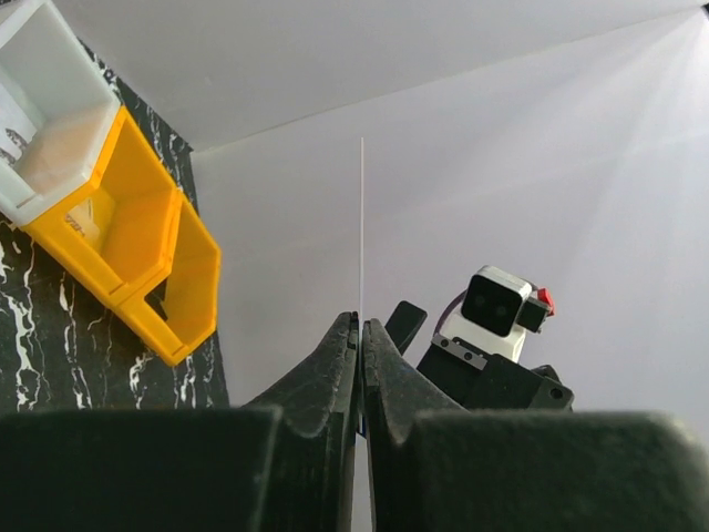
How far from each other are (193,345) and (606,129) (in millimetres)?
729

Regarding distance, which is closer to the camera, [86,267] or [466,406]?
[466,406]

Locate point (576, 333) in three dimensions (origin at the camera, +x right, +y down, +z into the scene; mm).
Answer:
(337, 102, 714)

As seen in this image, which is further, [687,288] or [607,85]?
[607,85]

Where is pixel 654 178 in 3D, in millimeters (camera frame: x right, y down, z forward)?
(481, -140, 752)

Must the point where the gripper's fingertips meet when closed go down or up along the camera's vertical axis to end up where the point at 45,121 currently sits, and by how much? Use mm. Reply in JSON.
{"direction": "up", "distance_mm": 172}

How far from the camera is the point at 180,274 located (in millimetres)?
665

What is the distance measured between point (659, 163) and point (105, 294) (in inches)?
32.02

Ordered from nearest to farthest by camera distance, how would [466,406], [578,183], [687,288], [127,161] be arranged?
[466,406], [127,161], [687,288], [578,183]

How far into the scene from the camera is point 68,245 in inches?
17.18

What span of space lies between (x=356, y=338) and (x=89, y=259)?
1.375ft

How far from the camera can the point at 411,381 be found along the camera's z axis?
9.2 centimetres

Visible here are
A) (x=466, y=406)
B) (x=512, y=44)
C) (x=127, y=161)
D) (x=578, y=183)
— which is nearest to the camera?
(x=466, y=406)

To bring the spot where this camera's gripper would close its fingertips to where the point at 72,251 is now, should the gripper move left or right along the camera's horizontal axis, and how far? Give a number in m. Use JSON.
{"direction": "left", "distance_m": 0.259}

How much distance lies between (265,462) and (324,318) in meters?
0.781

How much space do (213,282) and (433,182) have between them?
409 mm

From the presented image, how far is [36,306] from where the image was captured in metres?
0.432

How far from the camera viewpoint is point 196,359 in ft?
2.308

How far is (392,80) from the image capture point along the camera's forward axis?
2.808ft

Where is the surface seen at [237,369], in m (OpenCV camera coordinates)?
(-0.197, 0.175, 0.812)

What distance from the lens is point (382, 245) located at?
32.21 inches

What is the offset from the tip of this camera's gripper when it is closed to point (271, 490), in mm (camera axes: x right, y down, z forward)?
(-7, -3, -116)

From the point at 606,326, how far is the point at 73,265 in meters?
0.698

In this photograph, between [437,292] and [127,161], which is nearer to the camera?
[127,161]

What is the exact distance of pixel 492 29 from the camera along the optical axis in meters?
0.782

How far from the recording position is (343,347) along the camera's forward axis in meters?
0.113

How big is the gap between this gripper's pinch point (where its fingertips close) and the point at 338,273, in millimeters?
673
